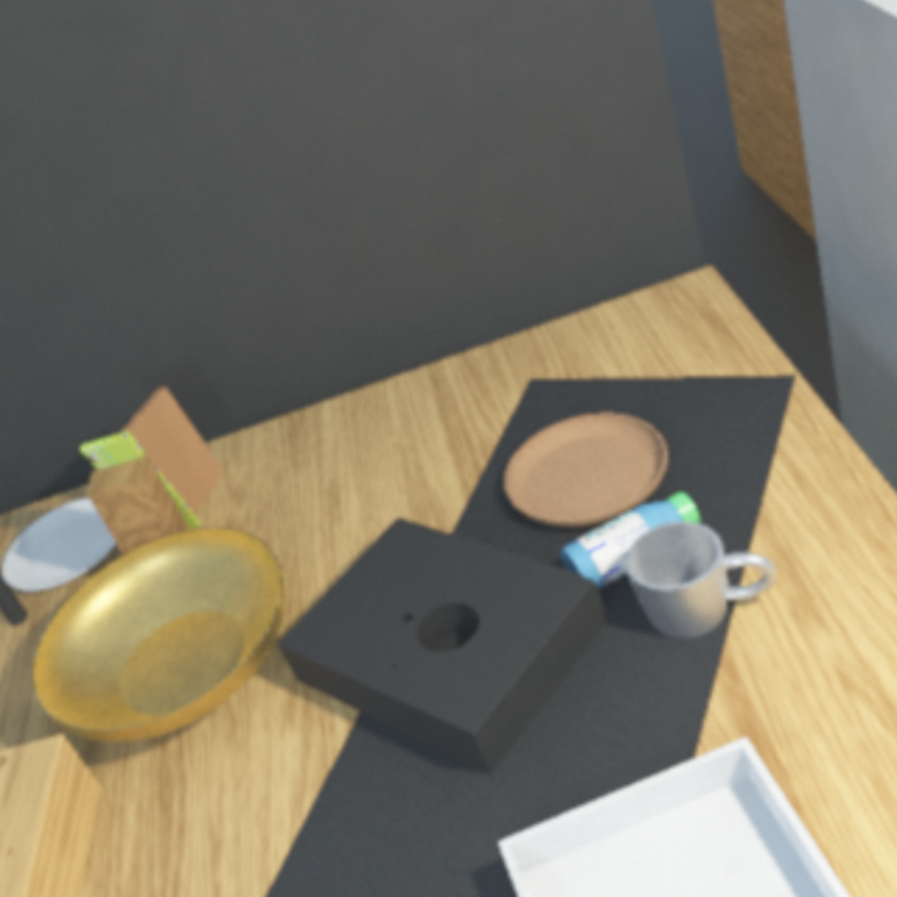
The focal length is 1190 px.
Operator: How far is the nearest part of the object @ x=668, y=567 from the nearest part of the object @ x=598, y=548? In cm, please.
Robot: 2.0
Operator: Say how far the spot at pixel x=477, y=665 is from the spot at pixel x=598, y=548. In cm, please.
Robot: 14.8
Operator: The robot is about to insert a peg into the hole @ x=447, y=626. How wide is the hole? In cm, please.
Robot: 5.2
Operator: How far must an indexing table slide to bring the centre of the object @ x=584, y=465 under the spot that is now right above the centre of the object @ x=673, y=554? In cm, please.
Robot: 19.3
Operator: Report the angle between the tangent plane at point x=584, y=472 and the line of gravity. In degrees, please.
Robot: 90
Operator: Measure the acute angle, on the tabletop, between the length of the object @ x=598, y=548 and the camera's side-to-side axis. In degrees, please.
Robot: 25
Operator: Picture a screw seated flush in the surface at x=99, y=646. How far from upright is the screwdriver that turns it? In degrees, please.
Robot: 30
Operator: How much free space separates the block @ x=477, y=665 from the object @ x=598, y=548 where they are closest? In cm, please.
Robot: 1.0
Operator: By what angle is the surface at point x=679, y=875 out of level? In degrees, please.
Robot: 0
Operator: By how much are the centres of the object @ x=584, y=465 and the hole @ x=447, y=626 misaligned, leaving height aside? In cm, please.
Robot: 23.1
